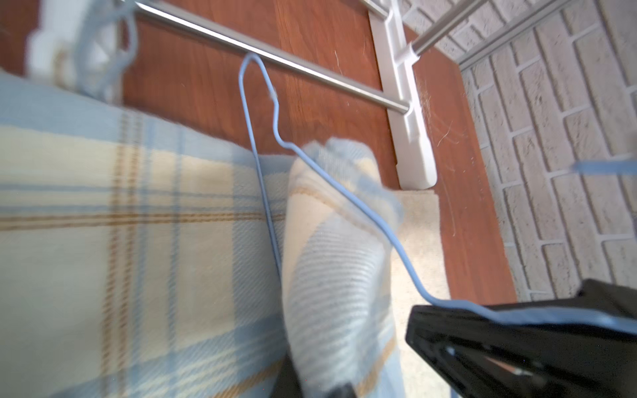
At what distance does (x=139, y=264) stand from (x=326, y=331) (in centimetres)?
10.2

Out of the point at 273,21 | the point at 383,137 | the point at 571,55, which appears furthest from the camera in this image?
the point at 571,55

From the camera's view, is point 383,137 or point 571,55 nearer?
point 383,137

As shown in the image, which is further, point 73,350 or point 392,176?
point 392,176

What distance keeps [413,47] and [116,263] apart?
0.42m

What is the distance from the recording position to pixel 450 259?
0.38 metres

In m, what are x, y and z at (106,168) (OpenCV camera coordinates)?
(-0.098, -0.017, 0.106)

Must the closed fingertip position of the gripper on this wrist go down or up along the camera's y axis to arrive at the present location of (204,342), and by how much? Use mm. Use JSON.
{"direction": "down", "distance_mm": 23}

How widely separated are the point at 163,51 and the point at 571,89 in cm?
77.7

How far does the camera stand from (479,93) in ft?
2.08

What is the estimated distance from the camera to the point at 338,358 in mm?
68

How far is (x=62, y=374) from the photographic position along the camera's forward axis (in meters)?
0.10

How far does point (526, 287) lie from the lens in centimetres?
56.5

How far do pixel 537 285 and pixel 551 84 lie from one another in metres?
0.45

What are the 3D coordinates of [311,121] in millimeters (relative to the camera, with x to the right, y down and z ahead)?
(-2, -92, 263)

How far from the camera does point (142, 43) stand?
0.588 feet

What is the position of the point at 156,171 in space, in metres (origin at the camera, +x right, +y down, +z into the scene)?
(-0.086, -0.017, 0.122)

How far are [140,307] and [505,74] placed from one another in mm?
848

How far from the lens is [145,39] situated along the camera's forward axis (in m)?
0.18

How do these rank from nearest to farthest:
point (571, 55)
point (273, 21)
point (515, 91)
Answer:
point (273, 21)
point (571, 55)
point (515, 91)

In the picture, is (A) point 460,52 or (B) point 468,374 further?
(A) point 460,52

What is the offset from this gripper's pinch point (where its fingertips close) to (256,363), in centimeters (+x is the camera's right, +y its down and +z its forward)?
(-3.7, 4.4, 4.8)

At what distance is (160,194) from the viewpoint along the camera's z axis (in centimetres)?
12.3

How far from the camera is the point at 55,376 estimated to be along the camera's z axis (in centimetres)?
9.4

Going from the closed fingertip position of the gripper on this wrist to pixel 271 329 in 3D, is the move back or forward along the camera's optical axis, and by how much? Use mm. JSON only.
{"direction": "forward", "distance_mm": 59}

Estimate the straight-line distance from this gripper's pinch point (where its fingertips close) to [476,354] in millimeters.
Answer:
78

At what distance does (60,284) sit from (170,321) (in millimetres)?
48
